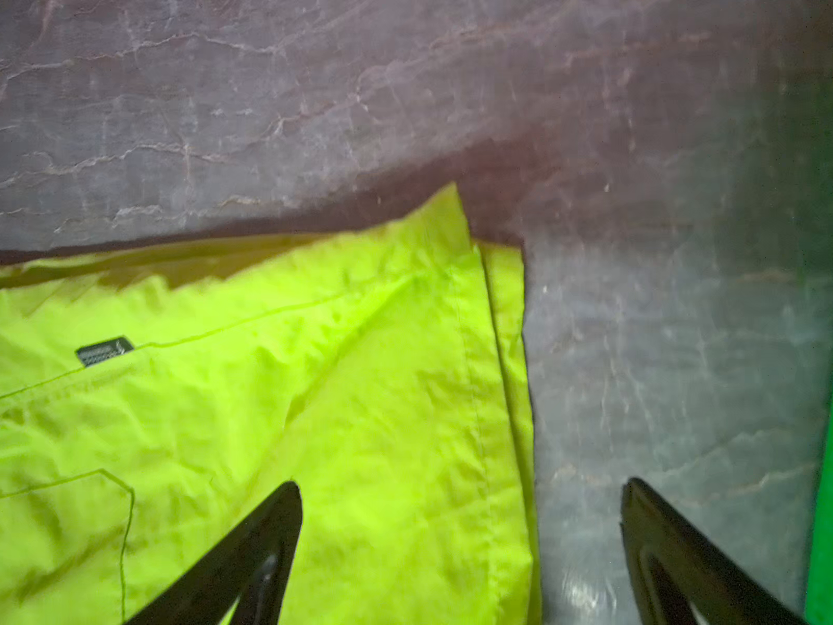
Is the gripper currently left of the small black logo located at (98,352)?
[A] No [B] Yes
A
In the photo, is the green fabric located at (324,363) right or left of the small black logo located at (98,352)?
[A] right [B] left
A
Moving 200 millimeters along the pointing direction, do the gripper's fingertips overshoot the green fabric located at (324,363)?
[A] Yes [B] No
A
